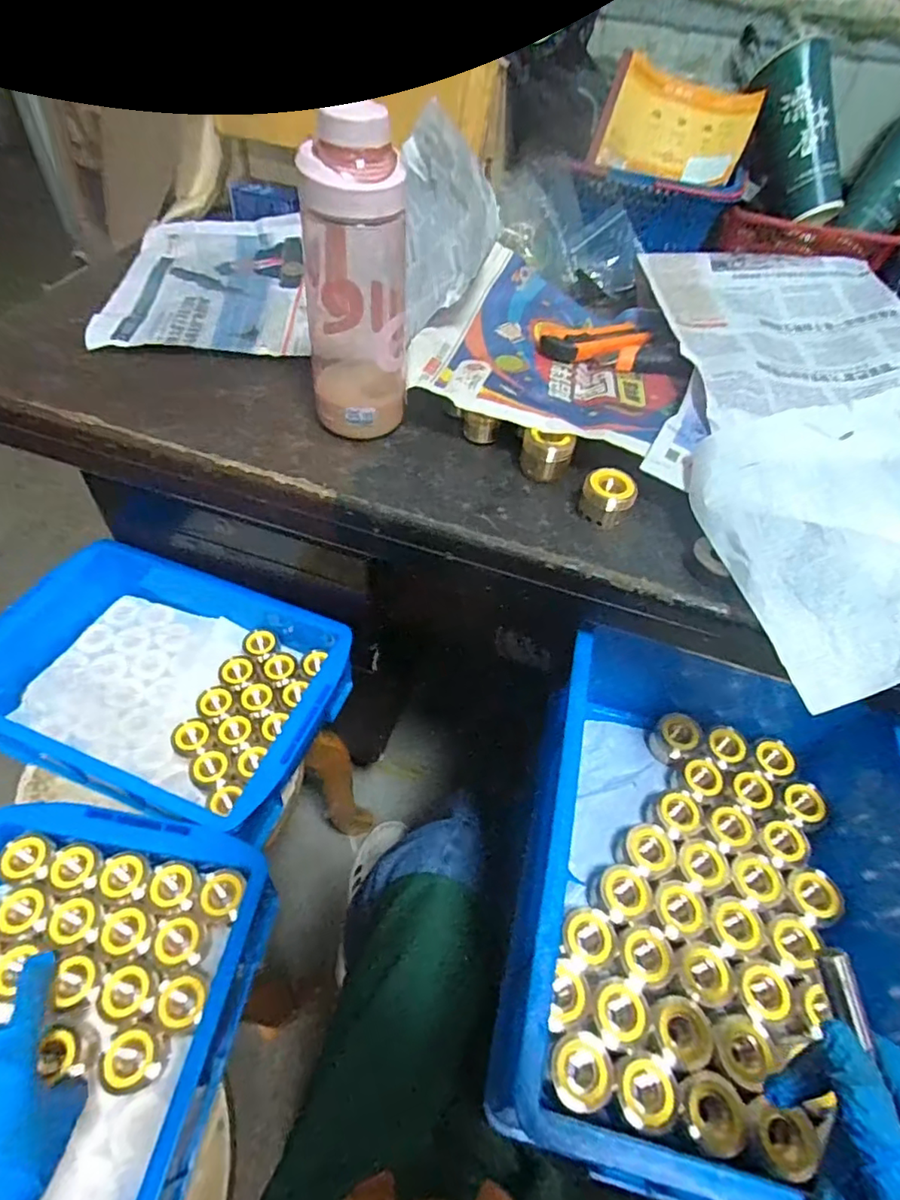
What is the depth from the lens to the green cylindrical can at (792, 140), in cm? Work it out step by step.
Opposite edges: (798, 39), (815, 222)
Physical size across the line of sight ≈ 20.8 cm
Size in the image = √((815 − 798)² + (222 − 39)²) = 184 px
Focal length ≈ 590 px
Distance = focal length × physical size ÷ size in the image = 590 × 20.8 ÷ 184 = 66.7 cm
